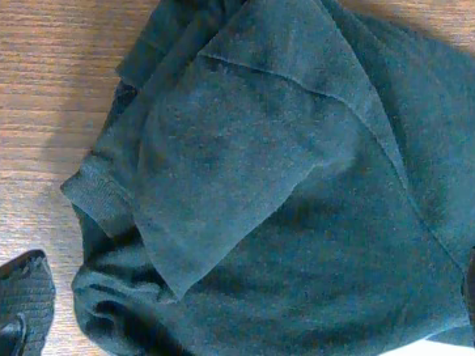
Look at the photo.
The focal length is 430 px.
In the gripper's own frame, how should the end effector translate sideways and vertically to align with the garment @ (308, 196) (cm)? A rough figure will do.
2 right, 6 down
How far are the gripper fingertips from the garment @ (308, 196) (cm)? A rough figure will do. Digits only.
13
